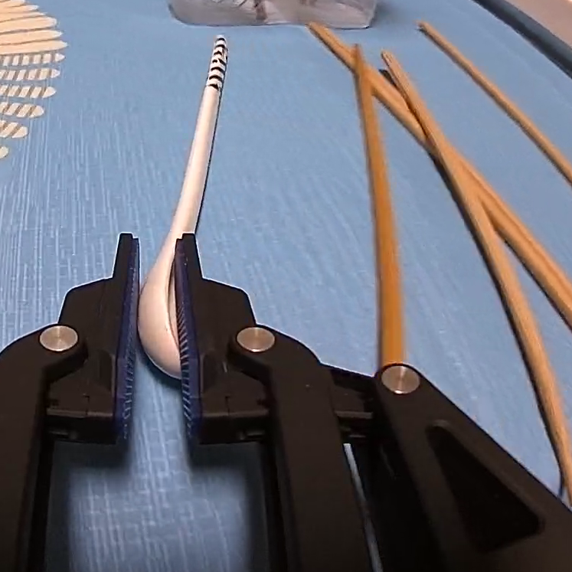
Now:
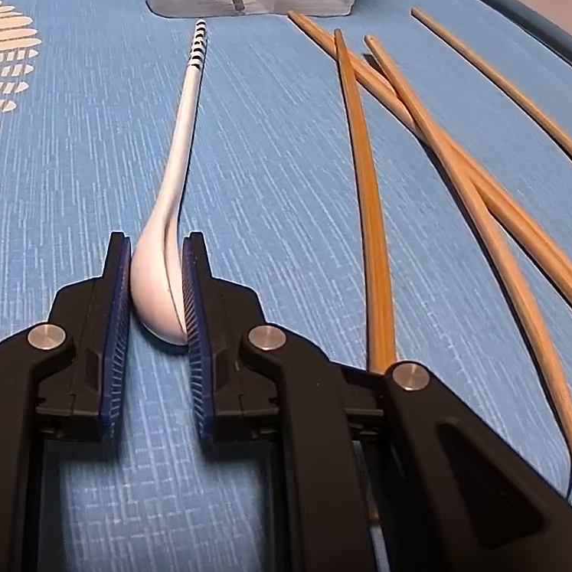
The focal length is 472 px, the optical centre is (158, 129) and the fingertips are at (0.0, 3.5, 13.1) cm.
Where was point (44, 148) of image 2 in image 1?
[73, 155]
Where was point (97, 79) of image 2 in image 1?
[123, 85]
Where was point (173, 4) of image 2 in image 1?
[196, 11]
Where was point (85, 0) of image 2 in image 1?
[106, 1]
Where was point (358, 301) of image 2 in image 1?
[373, 317]
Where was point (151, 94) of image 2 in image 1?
[176, 103]
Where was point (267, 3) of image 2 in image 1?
[288, 13]
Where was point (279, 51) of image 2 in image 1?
[299, 63]
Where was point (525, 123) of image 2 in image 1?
[531, 142]
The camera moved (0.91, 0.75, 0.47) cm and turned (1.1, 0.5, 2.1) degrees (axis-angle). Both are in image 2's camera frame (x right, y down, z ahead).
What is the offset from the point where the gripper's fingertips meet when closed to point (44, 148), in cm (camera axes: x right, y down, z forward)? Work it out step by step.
In image 1: (73, 155)
Lens distortion: small
Corrected for the turn = (73, 155) rotated by (-1.1, -0.5, -2.1) degrees = (70, 167)
Shift in x = 70 − 44 = 26 px
Pixels from centre = 70 − 158 = -88 px
Depth = (focal length × move right − pixels from centre × move ahead) / shift = (472 × 0.91 − (-88) × 0.47) / 26 = (429.52 − (-41.36)) / 26 = 470.88 / 26 = 18.1 cm
Right of the camera = (x − centre x) × depth / focal length = (44 − 158) × 18.1 / 472 = -4.4 cm
Down from the camera = (y − centre y) × depth / focal length = (148 − 129) × 18.1 / 472 = 0.7 cm
From the fingertips = (right, down, depth) − fingertips = (-4.4, 0.7, 18.1) − (0.0, 3.5, 13.1) = (-4.4, -2.8, 5.0) cm
Between the fingers? no
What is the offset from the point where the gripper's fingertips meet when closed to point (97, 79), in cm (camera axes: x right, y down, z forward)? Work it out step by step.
In image 1: (123, 85)
Lens distortion: small
Corrected for the turn = (123, 85) rotated by (-1.1, -0.5, -2.1) degrees = (117, 95)
Shift in x = 117 − 97 = 20 px
Pixels from centre = 117 − 158 = -41 px
Depth = (focal length × move right − pixels from centre × move ahead) / shift = (472 × 0.91 − (-41) × 0.47) / 20 = (429.52 − (-19.27)) / 20 = 448.79 / 20 = 22.4 cm
Right of the camera = (x − centre x) × depth / focal length = (97 − 158) × 22.4 / 472 = -2.9 cm
Down from the camera = (y − centre y) × depth / focal length = (79 − 129) × 22.4 / 472 = -2.4 cm
From the fingertips = (right, down, depth) − fingertips = (-2.9, -2.4, 22.4) − (0.0, 3.5, 13.1) = (-2.9, -5.9, 9.3) cm
Between the fingers? no
